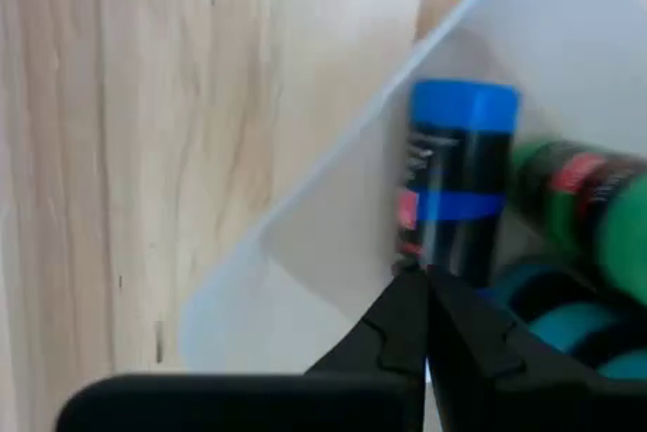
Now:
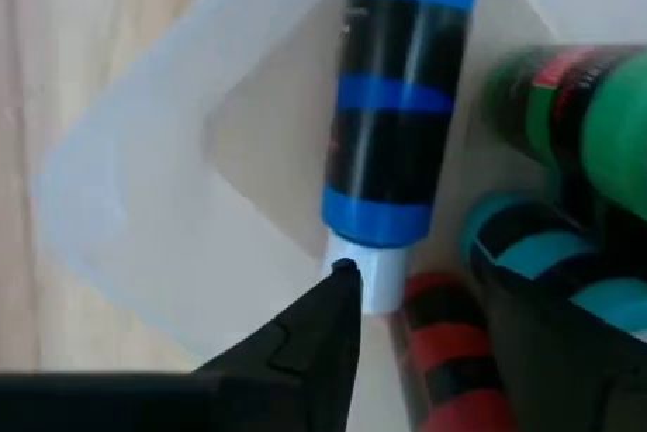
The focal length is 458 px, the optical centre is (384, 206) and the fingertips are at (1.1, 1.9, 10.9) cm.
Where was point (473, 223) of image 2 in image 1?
[498, 292]
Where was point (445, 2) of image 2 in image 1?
[492, 128]
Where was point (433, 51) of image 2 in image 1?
[484, 167]
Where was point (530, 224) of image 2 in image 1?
[559, 296]
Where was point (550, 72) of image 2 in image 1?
[567, 178]
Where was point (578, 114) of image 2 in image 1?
[593, 223]
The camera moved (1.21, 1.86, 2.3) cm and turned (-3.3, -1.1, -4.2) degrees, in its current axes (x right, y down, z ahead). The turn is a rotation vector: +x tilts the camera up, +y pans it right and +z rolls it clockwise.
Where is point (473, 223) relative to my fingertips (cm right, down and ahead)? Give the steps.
In image 1: (498, 292)
Lens distortion: small
Corrected for the turn = (498, 292) rotated by (3.3, 1.1, 4.2) degrees = (501, 274)
Parallax in y = 274 − 223 = 51 px
Pixels from centre = 274 − 206 = 68 px
Depth = (focal length × move down − pixels from centre × move ahead) ÷ parallax = (458 × 1.86 − 68 × 2.3) ÷ 51 = (851.88 − 156.4) ÷ 51 = 695.48 ÷ 51 = 13.6 cm
Right of the camera = (x − centre x) × depth ÷ focal length = (473 − 384) × 13.6 ÷ 458 = 2.6 cm
Down from the camera = (y − centre y) × depth ÷ focal length = (223 − 206) × 13.6 ÷ 458 = 0.5 cm
Offset = (right, down, depth) − fingertips = (2.6, 0.5, 13.6) − (1.1, 1.9, 10.9) = (1.5, -1.4, 2.7) cm
Between the fingers? no
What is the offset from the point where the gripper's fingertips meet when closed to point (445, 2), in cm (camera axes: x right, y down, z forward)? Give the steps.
In image 1: (492, 128)
Lens distortion: small
Corrected for the turn = (492, 128) rotated by (3.3, 1.1, 4.2) degrees = (509, 109)
Parallax in y = 109 − 2 = 107 px
Pixels from centre = 109 − 206 = -97 px
Depth = (focal length × move down − pixels from centre × move ahead) ÷ parallax = (458 × 1.86 − (-97) × 2.3) ÷ 107 = (851.88 − (-223.1)) ÷ 107 = 1074.98 ÷ 107 = 10.0 cm
Right of the camera = (x − centre x) × depth ÷ focal length = (445 − 384) × 10.0 ÷ 458 = 1.3 cm
Down from the camera = (y − centre y) × depth ÷ focal length = (2 − 206) × 10.0 ÷ 458 = -4.5 cm
Offset = (right, down, depth) − fingertips = (1.3, -4.5, 10.0) − (1.1, 1.9, 10.9) = (0.2, -6.4, -0.9) cm
Between the fingers? no
